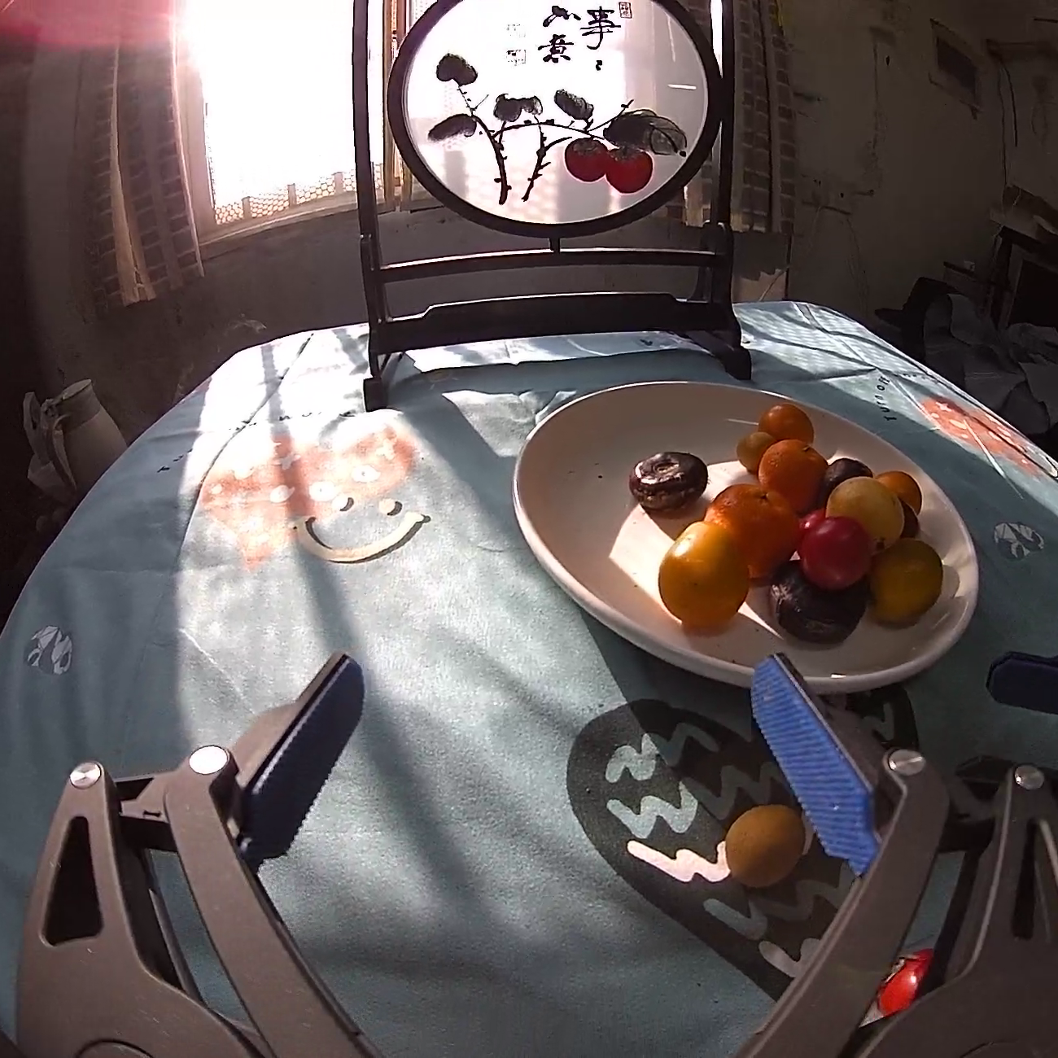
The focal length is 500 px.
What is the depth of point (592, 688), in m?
0.188
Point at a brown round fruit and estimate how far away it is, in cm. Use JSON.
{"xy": [766, 839], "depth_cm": 11.9}
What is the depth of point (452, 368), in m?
0.455
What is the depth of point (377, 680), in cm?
18.9
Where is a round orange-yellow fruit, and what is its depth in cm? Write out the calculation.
Location: (702, 582)
Edges: (673, 615), (736, 540)
Span in pixels = √((736 − 673)² + (615 − 540)²) = 98 px
Actual span ≈ 3.9 cm
Depth = focal length × actual span ÷ span in pixels = 500 × 3.9 ÷ 98 = 19.9 cm
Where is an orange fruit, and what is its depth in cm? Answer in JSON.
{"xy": [761, 519], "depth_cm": 20.8}
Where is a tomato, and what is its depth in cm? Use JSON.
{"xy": [833, 548], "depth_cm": 17.7}
